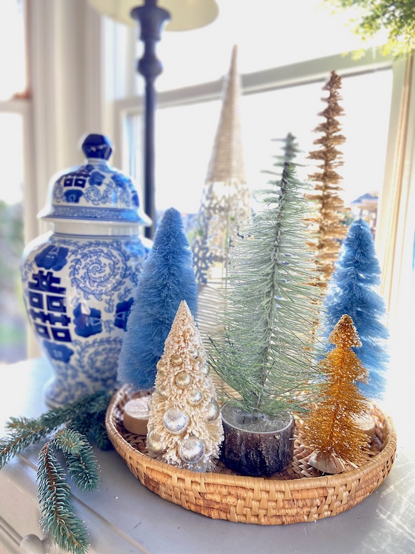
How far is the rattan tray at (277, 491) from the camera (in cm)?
39.8
